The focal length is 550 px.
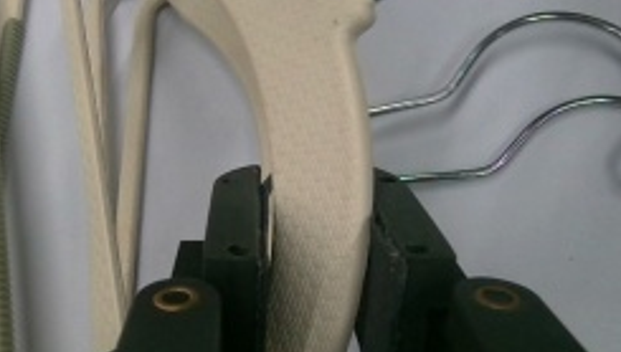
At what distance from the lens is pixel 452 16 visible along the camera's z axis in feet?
0.538

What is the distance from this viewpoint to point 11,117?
0.578 ft

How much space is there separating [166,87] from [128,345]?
0.123m

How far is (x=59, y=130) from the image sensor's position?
171 millimetres

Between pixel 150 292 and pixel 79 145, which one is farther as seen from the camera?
pixel 79 145

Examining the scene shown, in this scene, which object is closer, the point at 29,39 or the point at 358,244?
the point at 358,244

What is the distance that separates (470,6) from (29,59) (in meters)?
0.146

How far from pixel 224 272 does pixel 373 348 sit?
2.6 cm

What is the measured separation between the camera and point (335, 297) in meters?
0.086

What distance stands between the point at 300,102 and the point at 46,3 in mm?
146

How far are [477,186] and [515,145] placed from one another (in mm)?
14

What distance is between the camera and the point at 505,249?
0.454 ft

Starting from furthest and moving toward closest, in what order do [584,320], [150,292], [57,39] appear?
[57,39], [584,320], [150,292]

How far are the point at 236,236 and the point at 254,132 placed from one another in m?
0.084

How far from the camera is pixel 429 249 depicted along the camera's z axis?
0.077 m

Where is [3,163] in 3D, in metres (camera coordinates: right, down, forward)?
(-0.101, -0.004, 0.170)

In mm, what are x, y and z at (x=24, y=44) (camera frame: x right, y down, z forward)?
(-103, -48, 187)

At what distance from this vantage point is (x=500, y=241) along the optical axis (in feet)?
0.457

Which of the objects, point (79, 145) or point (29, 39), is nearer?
point (79, 145)

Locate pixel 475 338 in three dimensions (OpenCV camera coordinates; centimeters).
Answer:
(1.9, 1.9, 6.6)

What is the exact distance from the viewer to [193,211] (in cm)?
15.4

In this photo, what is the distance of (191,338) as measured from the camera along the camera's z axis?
6.1 centimetres

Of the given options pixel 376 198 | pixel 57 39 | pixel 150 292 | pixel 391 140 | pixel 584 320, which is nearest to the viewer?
pixel 150 292
